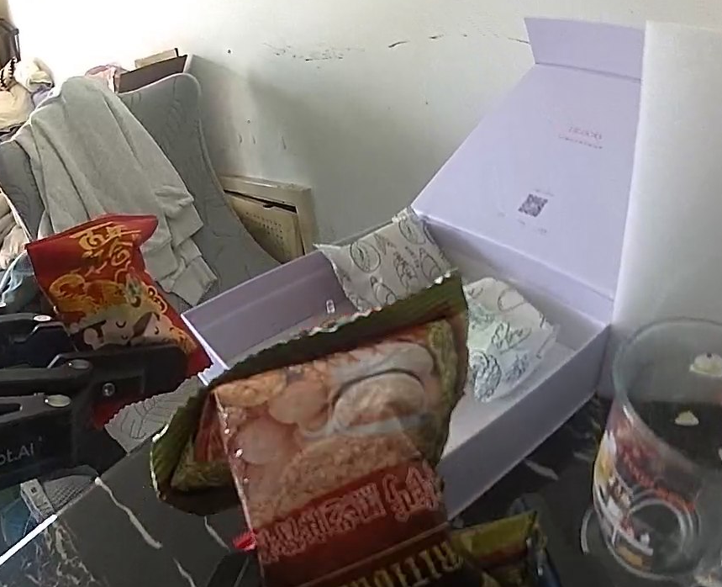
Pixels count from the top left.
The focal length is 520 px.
### Guess how far the surface at (225, 278) is from the lens. In mm, please. Digits only.
994

### For the surface at (320, 366) and the surface at (171, 103), which is farther from the camera?
surface at (171, 103)

### How far off is the surface at (225, 278) from the surface at (509, 339) (mm)? Digits only.
763

### What's the range from the camera to the surface at (362, 63) (mm)? Digits only.
764

### depth from camera for the surface at (513, 530)
In mm, please. Digits only.
92

### depth check: the surface at (49, 229) vs the surface at (509, 339), which is farther
surface at (49, 229)

### If I drew a straight line from the surface at (320, 366) to the surface at (49, 229), how long would it be (mm)? Digits only.
834

